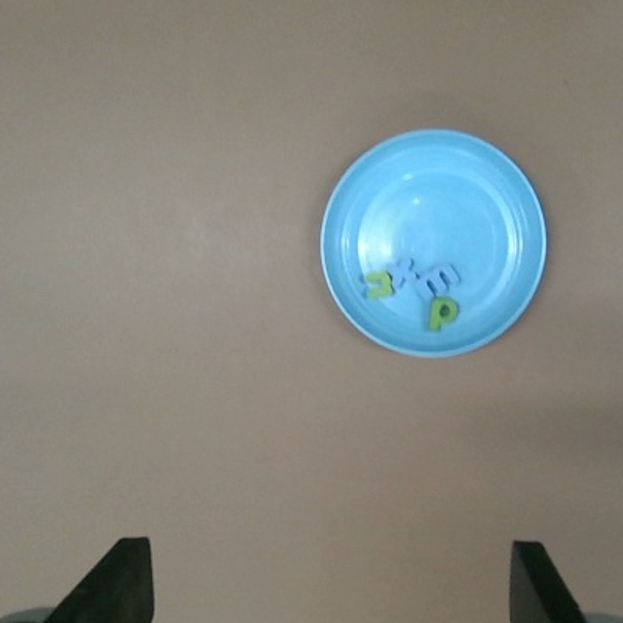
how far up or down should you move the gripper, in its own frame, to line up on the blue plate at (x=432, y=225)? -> Up: 138 mm.
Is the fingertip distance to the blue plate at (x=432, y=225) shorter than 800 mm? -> Yes.
